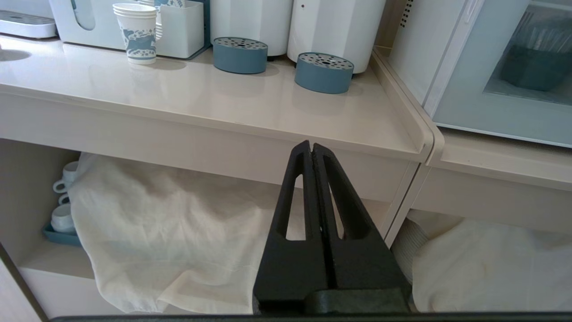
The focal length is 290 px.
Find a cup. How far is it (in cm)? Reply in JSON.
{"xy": [60, 187], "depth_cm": 78.9}
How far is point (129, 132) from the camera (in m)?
0.45
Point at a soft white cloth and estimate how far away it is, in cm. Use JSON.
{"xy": [173, 222], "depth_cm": 69.7}
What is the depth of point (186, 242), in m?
0.71
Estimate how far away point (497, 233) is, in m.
0.62
